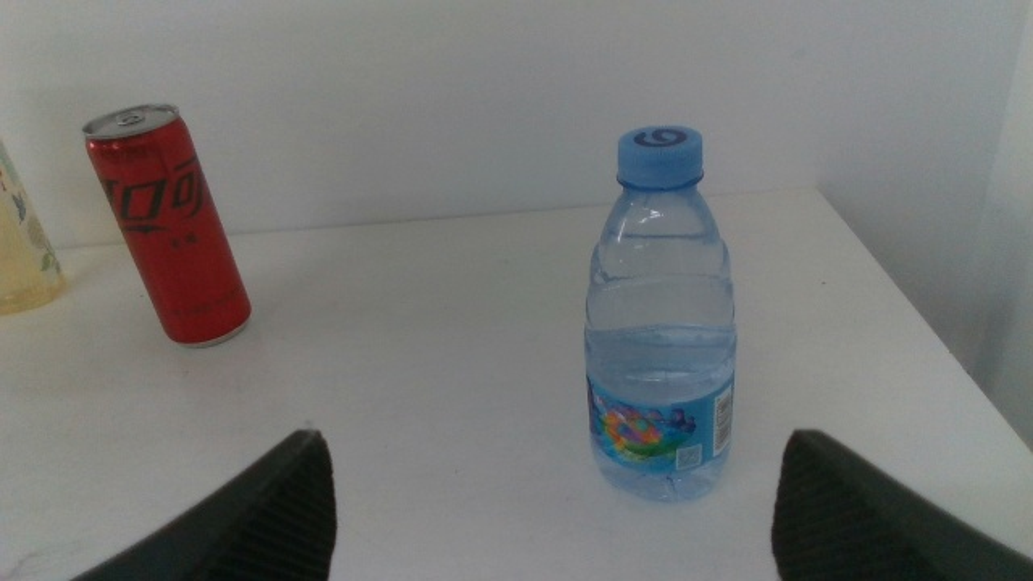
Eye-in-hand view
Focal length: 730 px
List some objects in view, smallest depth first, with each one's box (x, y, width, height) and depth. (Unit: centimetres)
1. clear plastic water bottle: [584, 126, 152, 374]; 28.6 cm
2. red soda can: [82, 105, 168, 242]; 42.5 cm
3. pale yellow bottle: [0, 140, 65, 175]; 55.8 cm

